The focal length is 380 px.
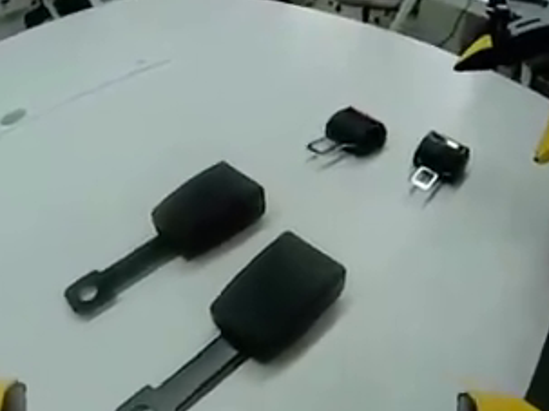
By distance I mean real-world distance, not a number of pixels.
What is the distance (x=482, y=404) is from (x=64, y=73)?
596 millimetres

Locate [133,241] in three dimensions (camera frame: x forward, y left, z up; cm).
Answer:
(26.1, 10.1, -2.6)

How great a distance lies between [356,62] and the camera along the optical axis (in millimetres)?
538

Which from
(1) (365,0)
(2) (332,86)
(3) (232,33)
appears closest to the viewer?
(2) (332,86)

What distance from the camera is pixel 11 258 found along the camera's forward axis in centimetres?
23.6

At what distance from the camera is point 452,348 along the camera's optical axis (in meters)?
0.214

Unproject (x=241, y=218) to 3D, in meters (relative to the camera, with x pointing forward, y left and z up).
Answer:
(0.272, 0.023, -0.009)

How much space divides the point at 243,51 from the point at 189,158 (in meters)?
0.279

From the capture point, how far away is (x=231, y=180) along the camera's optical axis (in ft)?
0.894

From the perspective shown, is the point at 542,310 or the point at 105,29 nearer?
the point at 542,310

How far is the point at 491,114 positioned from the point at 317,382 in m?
0.443

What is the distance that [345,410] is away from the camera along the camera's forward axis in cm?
18.5

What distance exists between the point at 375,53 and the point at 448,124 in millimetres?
220

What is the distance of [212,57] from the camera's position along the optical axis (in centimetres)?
51.8

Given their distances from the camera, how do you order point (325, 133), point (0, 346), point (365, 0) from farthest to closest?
point (365, 0) → point (325, 133) → point (0, 346)

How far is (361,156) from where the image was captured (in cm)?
35.5

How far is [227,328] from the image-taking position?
20.2 centimetres

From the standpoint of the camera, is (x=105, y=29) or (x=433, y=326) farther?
(x=105, y=29)

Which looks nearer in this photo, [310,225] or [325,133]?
[310,225]

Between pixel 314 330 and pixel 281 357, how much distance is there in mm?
27

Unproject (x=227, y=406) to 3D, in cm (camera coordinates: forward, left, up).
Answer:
(18.3, 2.3, -10.7)

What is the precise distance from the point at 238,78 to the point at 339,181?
0.223m

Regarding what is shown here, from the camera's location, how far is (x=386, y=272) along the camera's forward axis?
25.7cm
